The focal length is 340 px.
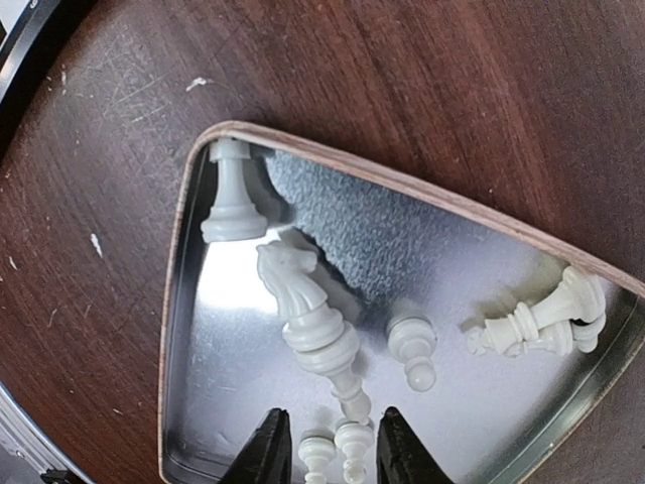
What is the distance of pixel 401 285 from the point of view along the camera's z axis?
0.10 meters

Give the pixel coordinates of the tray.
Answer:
[173, 334]

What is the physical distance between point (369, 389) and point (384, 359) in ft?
0.05

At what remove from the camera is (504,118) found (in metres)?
0.08

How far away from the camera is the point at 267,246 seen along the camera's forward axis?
9.6 cm

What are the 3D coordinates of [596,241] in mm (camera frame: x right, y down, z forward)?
(93, 1, 93)

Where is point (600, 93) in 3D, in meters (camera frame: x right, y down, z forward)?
(0.086, -0.046, 0.077)

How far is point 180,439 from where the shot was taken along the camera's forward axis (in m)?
0.13

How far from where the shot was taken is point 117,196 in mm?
99

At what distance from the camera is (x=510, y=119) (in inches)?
3.30

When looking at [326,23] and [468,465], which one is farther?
[468,465]

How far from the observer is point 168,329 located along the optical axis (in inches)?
3.94

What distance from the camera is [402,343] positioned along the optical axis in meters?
0.10

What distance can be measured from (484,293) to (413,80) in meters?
0.07

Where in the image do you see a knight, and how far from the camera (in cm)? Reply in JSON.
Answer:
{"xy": [297, 292], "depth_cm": 9.3}

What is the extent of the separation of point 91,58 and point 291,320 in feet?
0.35

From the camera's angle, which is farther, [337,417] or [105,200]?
[337,417]

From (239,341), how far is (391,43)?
0.342ft

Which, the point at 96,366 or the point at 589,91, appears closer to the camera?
the point at 589,91
